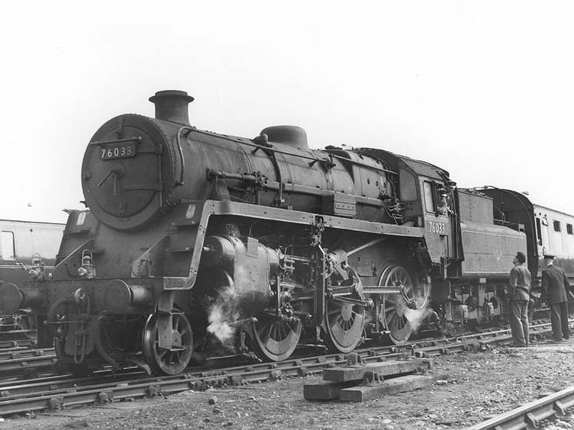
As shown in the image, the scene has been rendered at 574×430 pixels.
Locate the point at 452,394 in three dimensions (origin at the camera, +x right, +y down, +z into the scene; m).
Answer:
(1.72, 1.88, 7.28)

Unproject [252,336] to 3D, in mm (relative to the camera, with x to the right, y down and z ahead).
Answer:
(-482, 1691, 9697)

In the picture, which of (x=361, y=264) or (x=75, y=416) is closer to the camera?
(x=75, y=416)

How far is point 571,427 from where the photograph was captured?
5.80 m

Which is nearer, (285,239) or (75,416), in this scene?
(75,416)

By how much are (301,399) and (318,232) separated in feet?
11.7

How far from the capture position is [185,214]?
8.78m

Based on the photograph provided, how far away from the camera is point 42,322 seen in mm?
9378

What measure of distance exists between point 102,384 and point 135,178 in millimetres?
2710

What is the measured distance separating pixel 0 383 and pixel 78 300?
1.35 m

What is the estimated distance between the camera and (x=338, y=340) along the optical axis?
36.7 feet

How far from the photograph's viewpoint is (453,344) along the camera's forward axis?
12.0m

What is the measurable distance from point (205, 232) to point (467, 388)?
3.59 meters

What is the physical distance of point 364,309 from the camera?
1170 cm

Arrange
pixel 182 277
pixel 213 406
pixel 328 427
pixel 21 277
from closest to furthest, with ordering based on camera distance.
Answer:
pixel 328 427, pixel 213 406, pixel 182 277, pixel 21 277

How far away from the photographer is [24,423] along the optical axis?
6.18 metres

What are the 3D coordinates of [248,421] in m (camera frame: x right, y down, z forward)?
(-0.34, 1.81, 6.11)

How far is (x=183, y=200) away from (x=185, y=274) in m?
1.06

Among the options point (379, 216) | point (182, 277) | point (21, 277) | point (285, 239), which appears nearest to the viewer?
point (182, 277)

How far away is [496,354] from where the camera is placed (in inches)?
442

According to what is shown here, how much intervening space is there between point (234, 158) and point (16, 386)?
4.10m

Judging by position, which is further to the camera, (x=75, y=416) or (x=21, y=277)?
(x=21, y=277)

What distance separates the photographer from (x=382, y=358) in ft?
33.1
